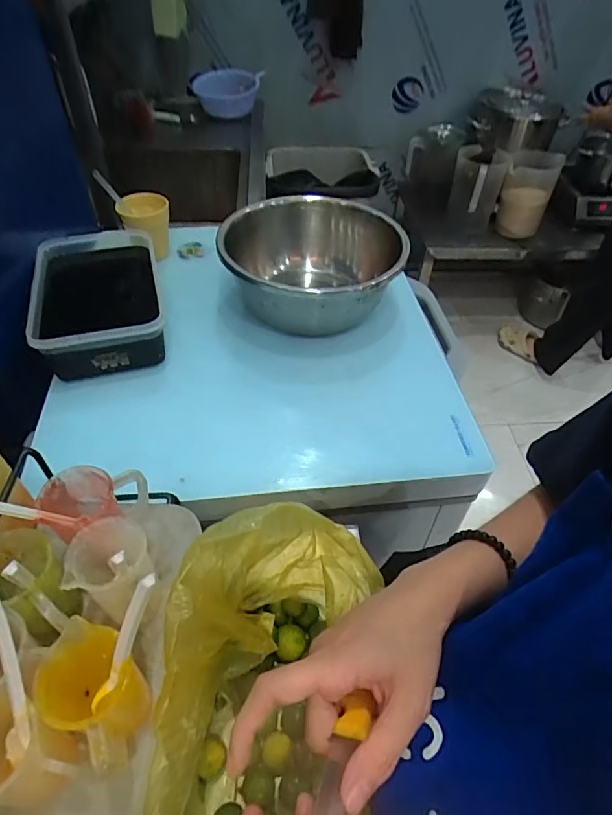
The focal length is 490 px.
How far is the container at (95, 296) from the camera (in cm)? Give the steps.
Edge pixels: (94, 232), (94, 377)
Real span: about 20.7 cm
Span in pixels = 377 - 232 = 145 px
Distance = focal length * real span / span in pixels = 490 * 20.7 / 145 = 70.0 cm
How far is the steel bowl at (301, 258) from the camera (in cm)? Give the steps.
Edge pixels: (217, 254), (409, 254)
Real span: about 28.9 cm
Span in pixels = 409 - 217 = 192 px
Distance = focal length * real span / span in pixels = 490 * 28.9 / 192 = 73.8 cm
